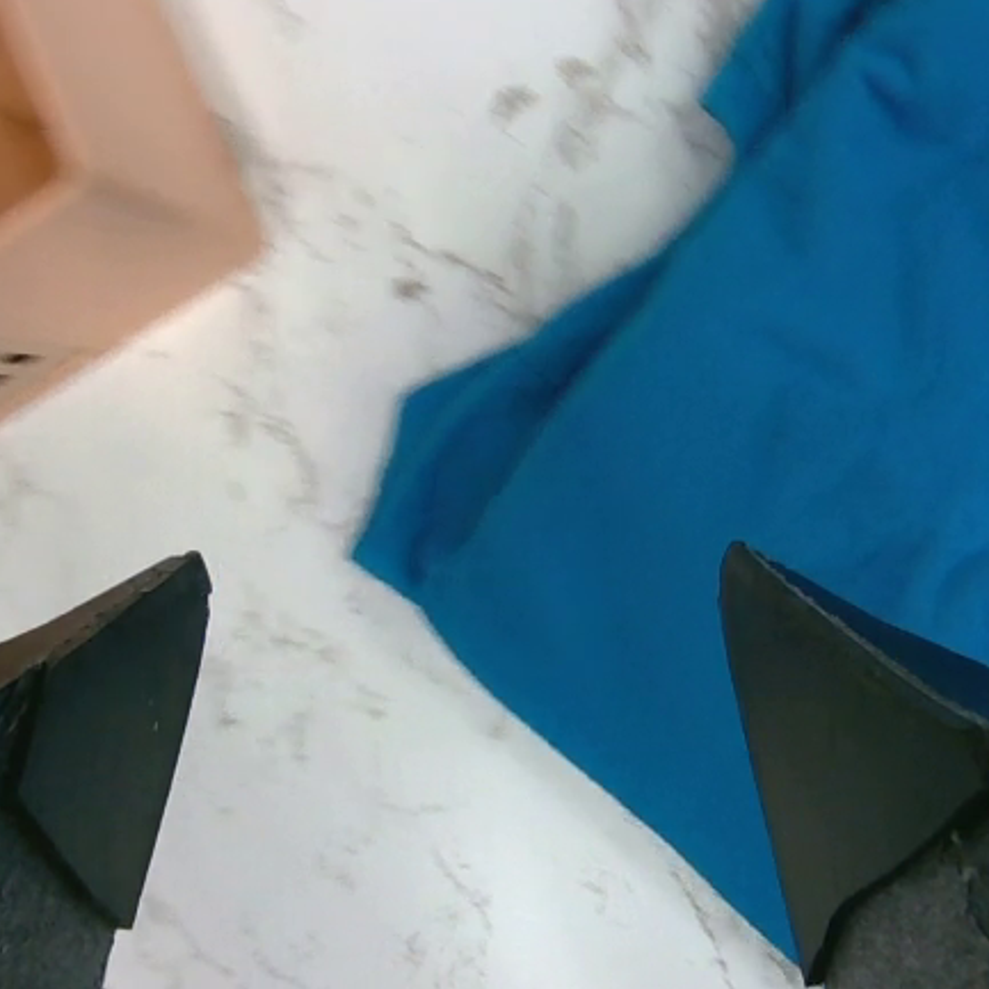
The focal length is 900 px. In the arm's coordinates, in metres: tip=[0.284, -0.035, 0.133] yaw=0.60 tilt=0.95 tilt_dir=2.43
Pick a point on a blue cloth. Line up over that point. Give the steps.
Blue cloth: at (896, 368)
Where the gripper would land: (565, 546)
Error right in the image ≈ 0.077 m
Error up in the image ≈ 0.043 m
Image right, in the arm's axes = (cos(yaw), sin(yaw)) = (cos(0.60), sin(0.60)) = (0.825, 0.565)
Image up, in the arm's axes = (-sin(yaw), cos(yaw)) = (-0.565, 0.825)
Move = error right × image right + error up × image up = 0.077 × (0.825, 0.565) + 0.043 × (-0.565, 0.825) = (0.039, 0.079) m
Target = tip + move = (0.284, -0.035) + (0.039, 0.079) = (0.323, 0.044) m
Length of the move = √(0.039² + 0.079²) = 0.088 m
Lined up before moving (within 0.02 m)? 0.088 ≥ 0.02, so no
